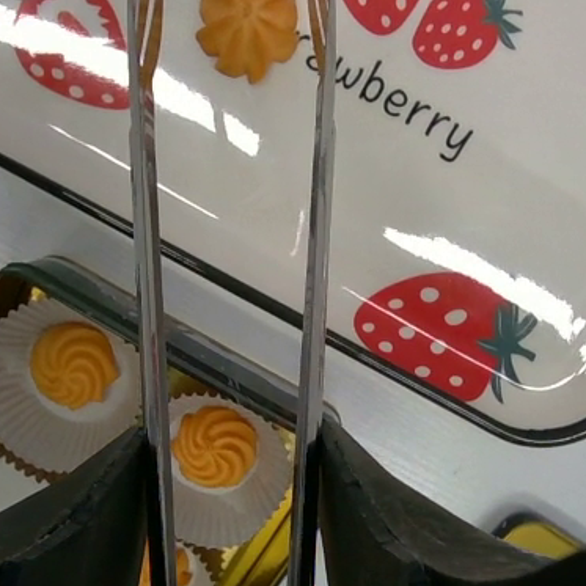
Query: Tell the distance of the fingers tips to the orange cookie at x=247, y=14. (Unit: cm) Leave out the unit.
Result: 19.6
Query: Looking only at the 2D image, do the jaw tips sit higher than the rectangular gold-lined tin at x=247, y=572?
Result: yes
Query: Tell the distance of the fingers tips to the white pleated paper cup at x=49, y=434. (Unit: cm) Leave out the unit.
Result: 17.8
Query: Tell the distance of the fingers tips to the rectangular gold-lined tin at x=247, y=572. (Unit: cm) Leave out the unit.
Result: 18.2
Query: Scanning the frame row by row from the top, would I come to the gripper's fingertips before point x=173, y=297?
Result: no
